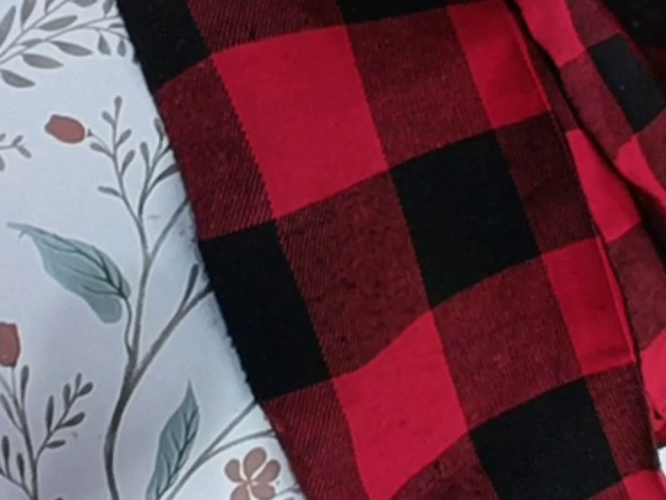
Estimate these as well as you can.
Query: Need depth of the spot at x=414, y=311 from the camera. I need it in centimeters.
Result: The depth is 15.5 centimeters.
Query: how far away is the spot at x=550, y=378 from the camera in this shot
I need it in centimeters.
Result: The camera is 16.6 centimeters from the spot at x=550, y=378.
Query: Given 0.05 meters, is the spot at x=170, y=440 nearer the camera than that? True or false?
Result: false
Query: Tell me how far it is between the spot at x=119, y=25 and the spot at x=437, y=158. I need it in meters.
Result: It's about 0.089 meters.
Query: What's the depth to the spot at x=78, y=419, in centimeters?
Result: It's roughly 12.3 centimeters from the lens.
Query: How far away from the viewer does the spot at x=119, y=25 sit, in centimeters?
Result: 13.4 centimeters.
